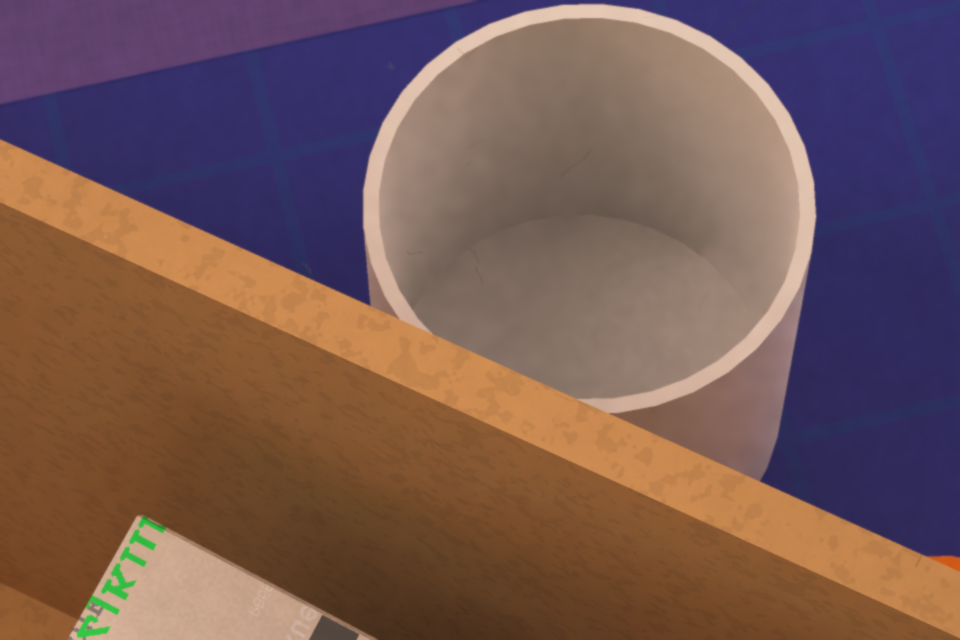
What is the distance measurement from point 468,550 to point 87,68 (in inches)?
39.40

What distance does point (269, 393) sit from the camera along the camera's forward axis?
574 millimetres

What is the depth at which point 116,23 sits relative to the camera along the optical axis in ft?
5.183

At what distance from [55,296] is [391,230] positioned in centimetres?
15.5

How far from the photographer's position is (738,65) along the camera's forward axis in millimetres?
703

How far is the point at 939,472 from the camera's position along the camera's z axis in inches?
30.34

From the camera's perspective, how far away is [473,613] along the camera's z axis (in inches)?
24.58

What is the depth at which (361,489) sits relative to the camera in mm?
594

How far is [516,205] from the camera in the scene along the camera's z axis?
2.561 ft

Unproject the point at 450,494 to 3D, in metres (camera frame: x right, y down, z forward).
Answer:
(-0.005, 0.028, 0.575)

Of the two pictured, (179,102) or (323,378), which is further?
(179,102)

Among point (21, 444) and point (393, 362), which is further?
point (21, 444)

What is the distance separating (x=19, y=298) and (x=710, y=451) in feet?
0.571

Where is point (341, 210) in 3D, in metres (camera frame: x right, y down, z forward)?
(-0.030, -0.024, 0.796)

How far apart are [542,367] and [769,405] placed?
6.8 cm

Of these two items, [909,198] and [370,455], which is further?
[909,198]

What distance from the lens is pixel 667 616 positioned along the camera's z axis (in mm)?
578
